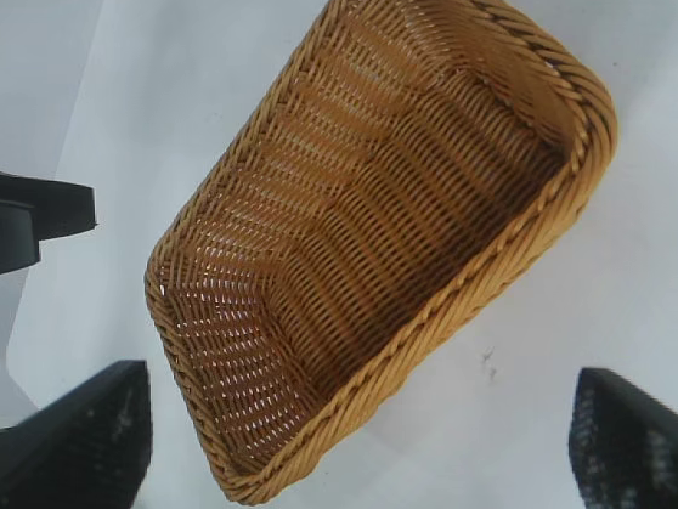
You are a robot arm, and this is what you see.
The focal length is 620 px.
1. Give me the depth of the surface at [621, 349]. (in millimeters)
I'd estimate 298 millimeters.
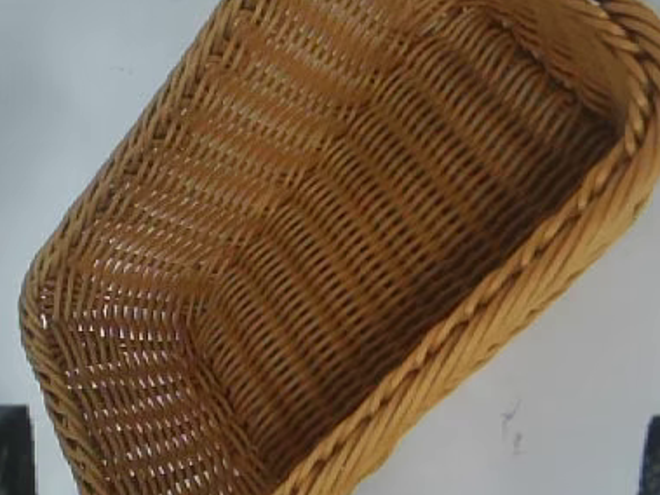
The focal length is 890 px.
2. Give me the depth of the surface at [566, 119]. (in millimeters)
I'd estimate 345 millimeters.
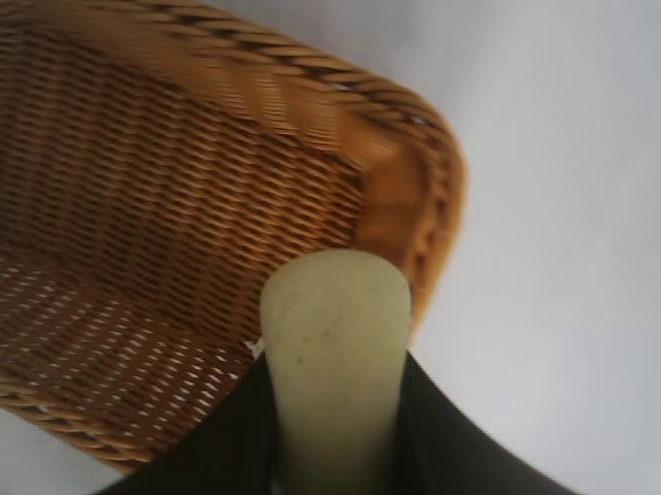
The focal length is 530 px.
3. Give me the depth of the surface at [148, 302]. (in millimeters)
I'd estimate 299 millimeters.
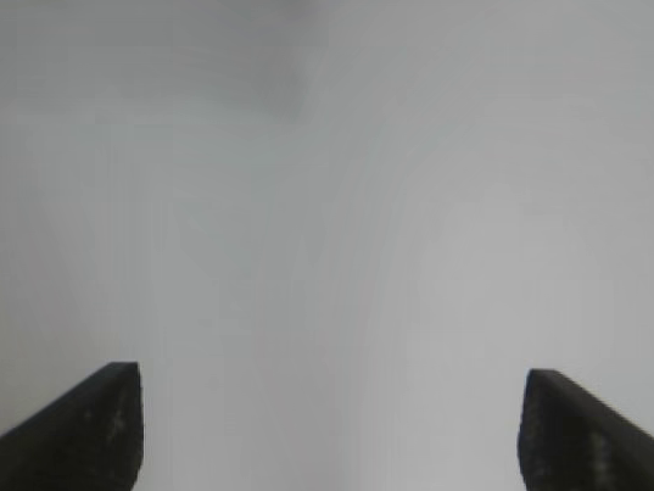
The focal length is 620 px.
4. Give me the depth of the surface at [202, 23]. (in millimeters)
I'd estimate 240 millimeters.
